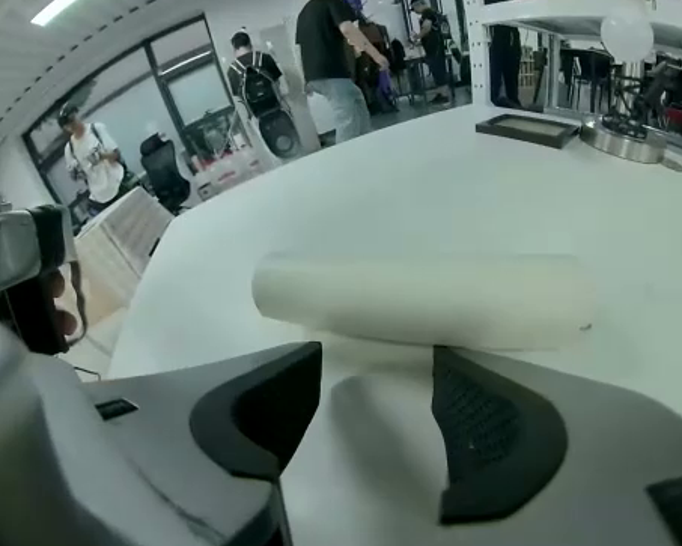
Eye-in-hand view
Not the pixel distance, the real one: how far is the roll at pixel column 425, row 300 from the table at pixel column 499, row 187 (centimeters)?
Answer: 17.2
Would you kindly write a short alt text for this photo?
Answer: A two-fingered gripper reaches towards a pale cylindrical roll on a white table, with people in the room behind.
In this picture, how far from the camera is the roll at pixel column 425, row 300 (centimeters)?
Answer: 9.4
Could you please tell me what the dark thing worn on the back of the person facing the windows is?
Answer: It is a backpack.
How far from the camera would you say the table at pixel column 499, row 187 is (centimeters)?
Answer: 17.7
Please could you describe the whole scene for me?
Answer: A gripper with dark-tipped fingers is held over a white tabletop, where a pale cylindrical object lies on its side. Several people are standing in the bright room beyond, near large windows and an office chair. A white shelving unit stands at the right, with a shallow dark-rimmed tray and a round metallic base close to it.
